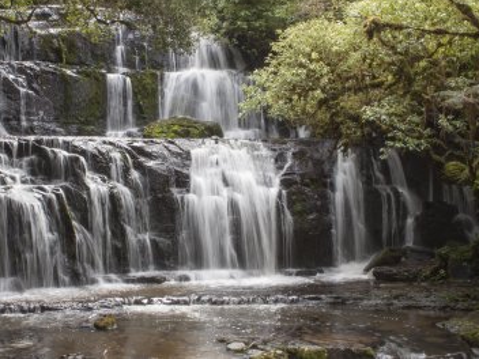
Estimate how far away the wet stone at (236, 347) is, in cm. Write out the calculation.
Opposite edges: (225, 347), (247, 347)
Real size: about 31.1 cm
Apparent size = 247 - 225 = 22 px
Focal length: about 650 px
Distance from the camera = focal length * real size / apparent size = 650 * 31.1 / 22 = 918.9 cm
